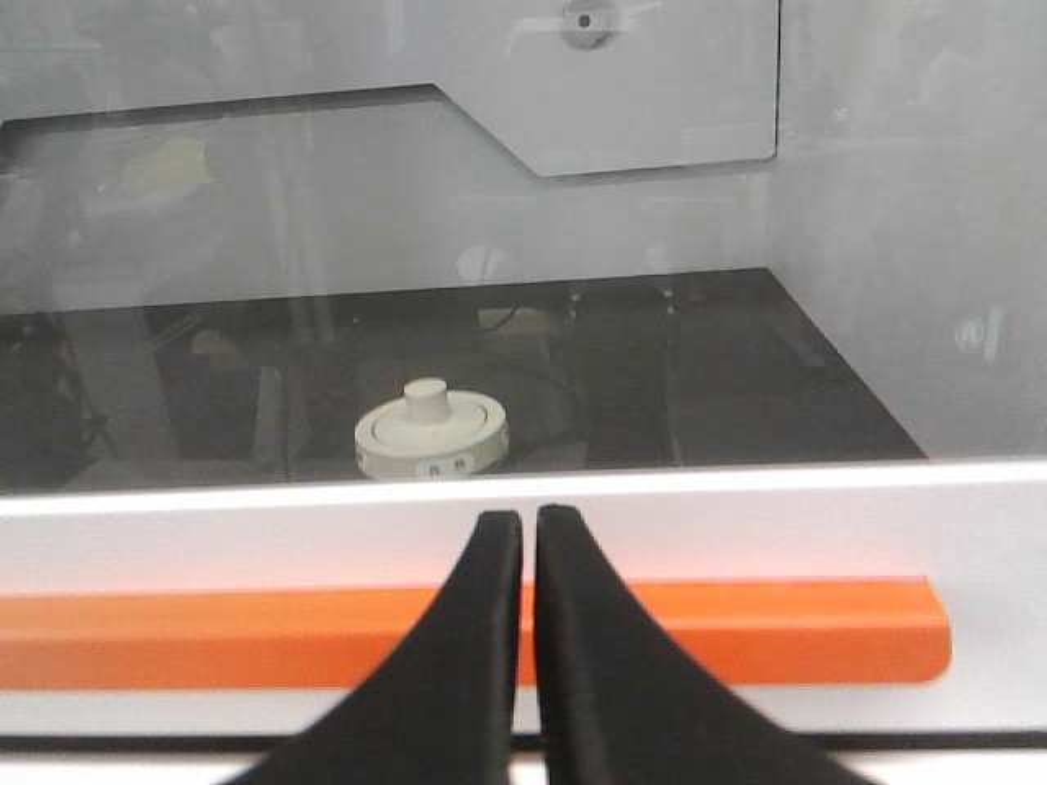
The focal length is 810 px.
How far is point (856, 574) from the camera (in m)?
0.276
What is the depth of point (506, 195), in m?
0.973
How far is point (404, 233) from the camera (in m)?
1.002
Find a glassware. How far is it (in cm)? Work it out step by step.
Pixel: (429, 432)
Edge pixels: (355, 428), (507, 428)
Apparent span = 507 - 355 = 152 px
True span ≈ 8.2 cm
Depth = focal length × true span / apparent span = 810 × 8.2 / 152 = 43.7 cm
